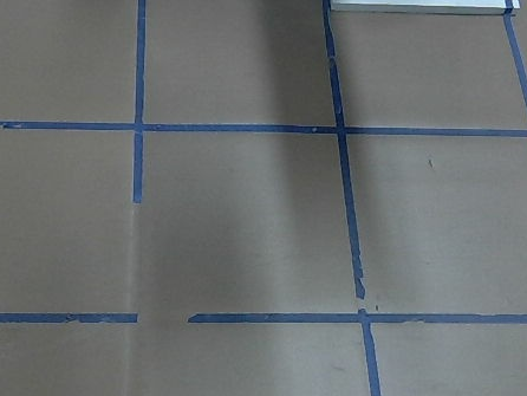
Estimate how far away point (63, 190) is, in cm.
92.2
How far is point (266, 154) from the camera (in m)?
0.956
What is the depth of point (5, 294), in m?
0.861
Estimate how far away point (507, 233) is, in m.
0.924
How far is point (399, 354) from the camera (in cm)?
84.5
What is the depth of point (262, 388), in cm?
82.4
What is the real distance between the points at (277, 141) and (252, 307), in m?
0.217
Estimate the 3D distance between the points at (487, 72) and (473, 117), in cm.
7.9
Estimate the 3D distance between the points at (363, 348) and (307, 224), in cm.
15.0
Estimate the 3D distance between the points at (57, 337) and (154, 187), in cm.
20.4
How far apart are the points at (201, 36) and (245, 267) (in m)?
0.325
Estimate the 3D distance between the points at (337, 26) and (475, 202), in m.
0.290
